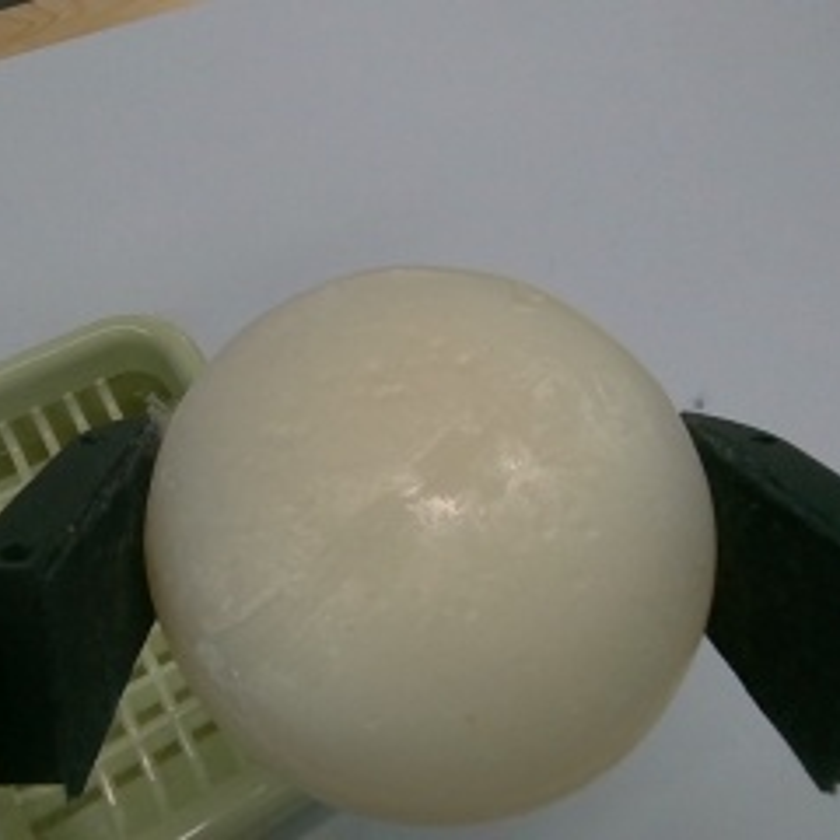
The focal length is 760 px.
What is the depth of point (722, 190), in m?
0.272
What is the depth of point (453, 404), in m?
0.079
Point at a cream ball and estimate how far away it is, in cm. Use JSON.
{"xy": [428, 537], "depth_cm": 7.3}
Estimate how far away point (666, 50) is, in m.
0.316
